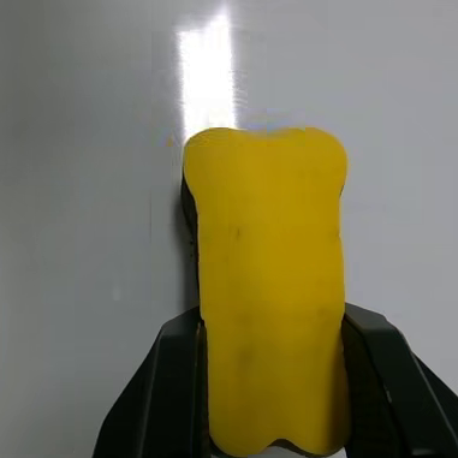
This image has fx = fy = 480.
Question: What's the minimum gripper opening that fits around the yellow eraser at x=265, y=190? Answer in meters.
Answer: 0.027 m

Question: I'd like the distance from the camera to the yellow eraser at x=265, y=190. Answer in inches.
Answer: 3.7 in

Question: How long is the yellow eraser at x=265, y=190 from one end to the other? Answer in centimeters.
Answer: 6.1 cm

